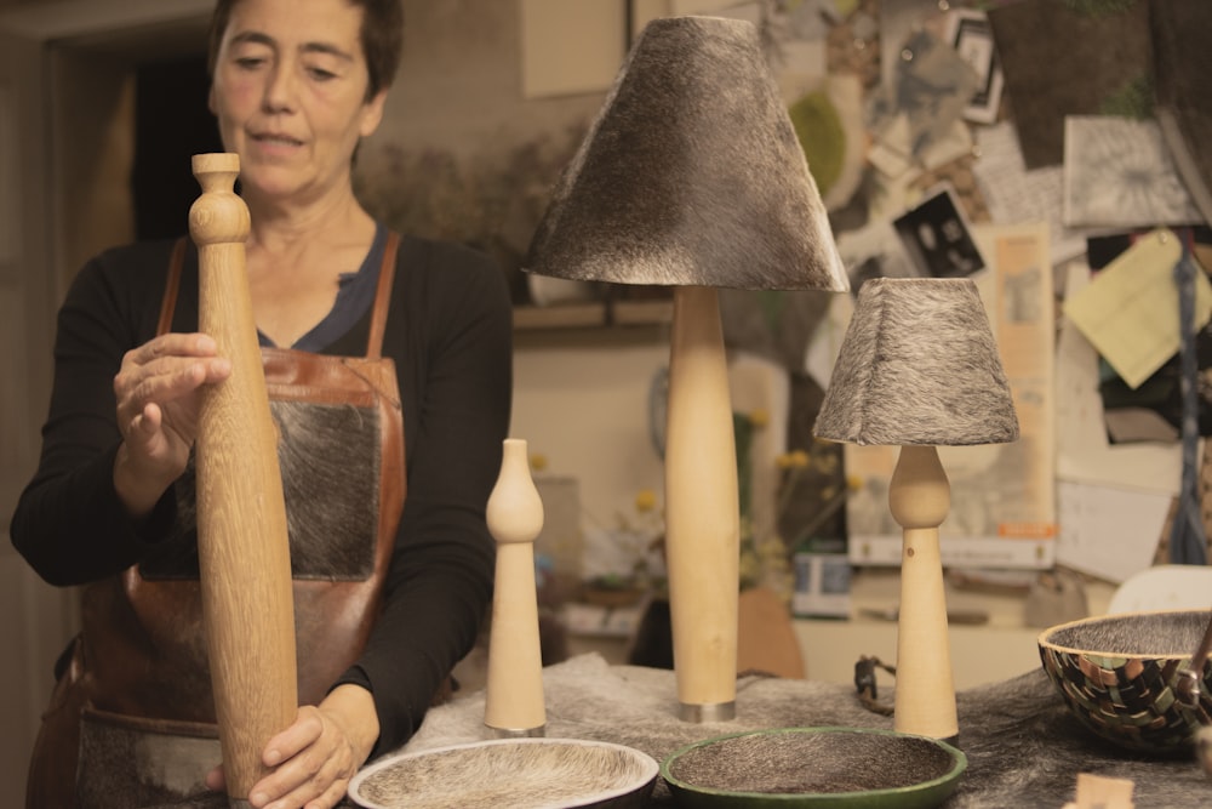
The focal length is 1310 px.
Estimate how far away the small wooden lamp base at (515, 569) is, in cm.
99.0
